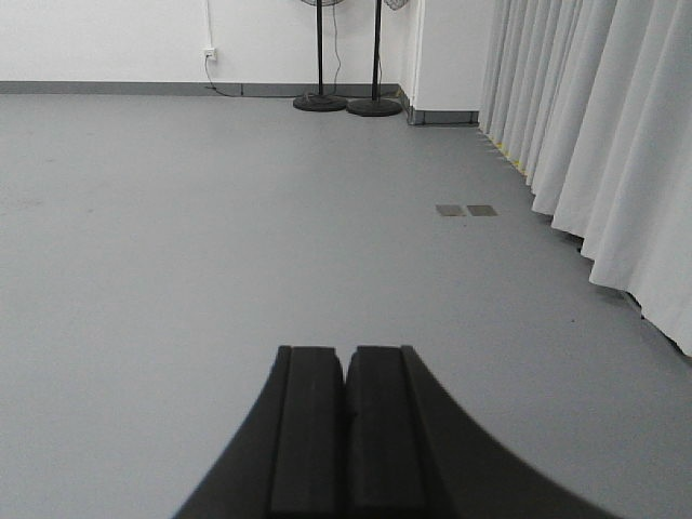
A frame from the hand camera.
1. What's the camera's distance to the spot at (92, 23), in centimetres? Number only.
379
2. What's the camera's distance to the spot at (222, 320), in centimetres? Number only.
159
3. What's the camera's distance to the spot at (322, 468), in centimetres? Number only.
9
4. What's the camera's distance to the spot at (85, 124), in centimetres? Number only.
331
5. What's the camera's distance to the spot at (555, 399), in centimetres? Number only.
132
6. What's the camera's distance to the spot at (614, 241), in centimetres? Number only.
163
